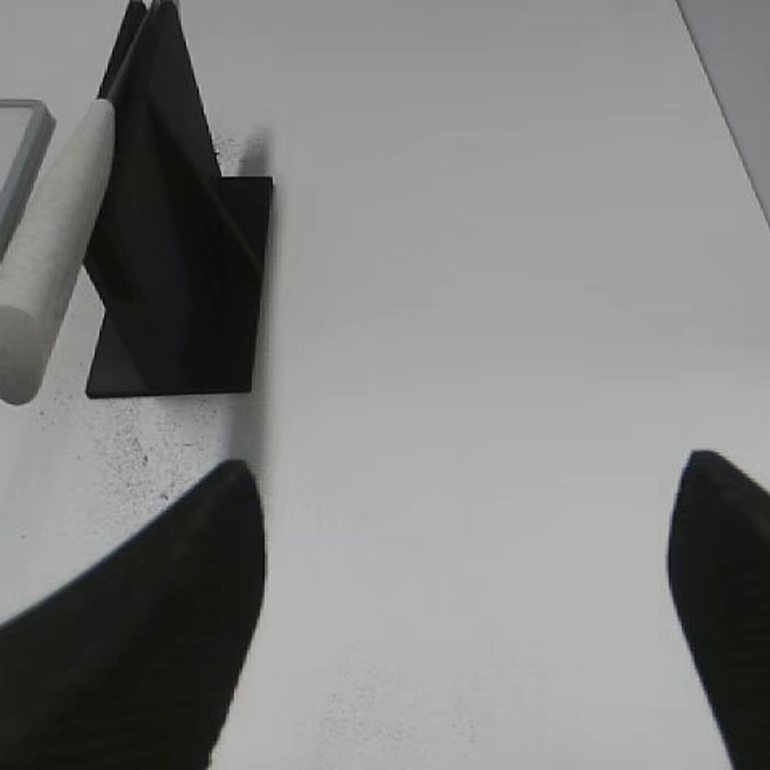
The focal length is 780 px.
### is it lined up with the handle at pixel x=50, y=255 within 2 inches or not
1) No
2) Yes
1)

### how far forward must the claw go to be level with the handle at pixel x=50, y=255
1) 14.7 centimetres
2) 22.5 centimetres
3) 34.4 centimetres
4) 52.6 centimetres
1)

